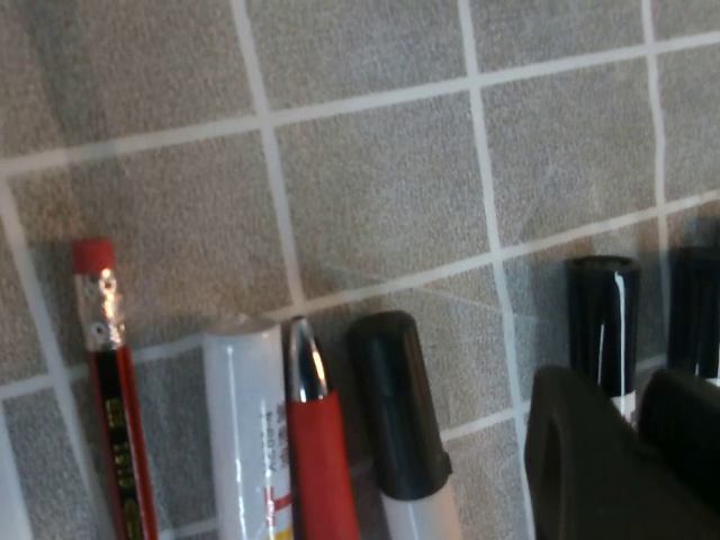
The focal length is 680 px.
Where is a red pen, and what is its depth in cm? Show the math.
Position in the image: (313, 404)
Edges: (290, 433), (341, 426)
Span in the image = sqrt((341 - 290)^2 + (433 - 426)^2) = 51 px
True span ≈ 1.0 cm
Distance = focal length * true span / span in the image = 680 * 1.0 / 51 = 13.3 cm
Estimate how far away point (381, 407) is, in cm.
13.4
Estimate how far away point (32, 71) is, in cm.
11.7
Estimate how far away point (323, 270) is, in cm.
14.0
